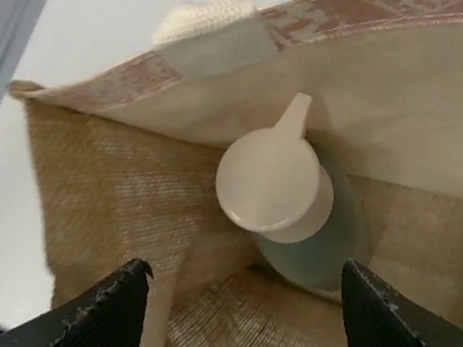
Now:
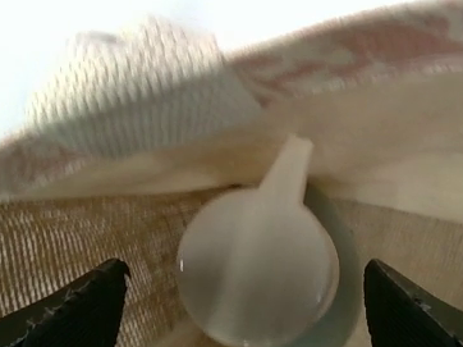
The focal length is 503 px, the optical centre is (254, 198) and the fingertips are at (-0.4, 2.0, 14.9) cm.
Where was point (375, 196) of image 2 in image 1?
[381, 172]
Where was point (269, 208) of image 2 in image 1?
[280, 138]
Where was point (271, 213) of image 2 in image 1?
[281, 141]
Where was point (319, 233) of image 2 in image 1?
[311, 157]
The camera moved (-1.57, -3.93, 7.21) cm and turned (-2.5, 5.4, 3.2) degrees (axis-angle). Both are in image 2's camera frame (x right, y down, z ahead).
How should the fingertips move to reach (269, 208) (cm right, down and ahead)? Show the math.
Match in image 1: (280, 138)
Lens distortion: small
Without the rotation = (280, 138) rotated by (2.5, -5.4, -3.2) degrees = (229, 116)
Shift in y = 116 - 208 = -92 px
Pixels from centre = 116 - 198 = -82 px
Depth = (focal length * move down - pixels from centre * move ahead) / shift = (503 * (-3.93) - (-82) * 7.21) / (-92) = (-1976.79 - (-591.22)) / (-92) = -1385.57 / (-92) = 15.1 cm
Right of the camera = (x - centre x) * depth / focal length = (269 - 254) * 15.1 / 503 = 0.5 cm
Down from the camera = (y - centre y) * depth / focal length = (208 - 198) * 15.1 / 503 = 0.3 cm
From the fingertips = (right, down, depth) - fingertips = (0.5, 0.3, 15.1) - (-0.4, 2.0, 14.9) = (0.9, -1.7, 0.2) cm
If I closed now, would that point be between the fingertips? maybe
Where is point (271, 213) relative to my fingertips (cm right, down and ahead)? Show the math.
Match in image 1: (281, 141)
Lens distortion: small
Without the rotation = (281, 141) rotated by (2.5, -5.4, -3.2) degrees = (230, 119)
Shift in y = 119 - 213 = -94 px
Pixels from centre = 119 - 198 = -79 px
Depth = (focal length * move down - pixels from centre * move ahead) / shift = (503 * (-3.93) - (-79) * 7.21) / (-94) = (-1976.79 - (-569.59)) / (-94) = -1407.2 / (-94) = 15.0 cm
Right of the camera = (x - centre x) * depth / focal length = (271 - 254) * 15.0 / 503 = 0.5 cm
Down from the camera = (y - centre y) * depth / focal length = (213 - 198) * 15.0 / 503 = 0.4 cm
From the fingertips = (right, down, depth) - fingertips = (0.5, 0.4, 15.0) - (-0.4, 2.0, 14.9) = (0.9, -1.6, 0.1) cm
If I closed now, would that point be between the fingertips? maybe
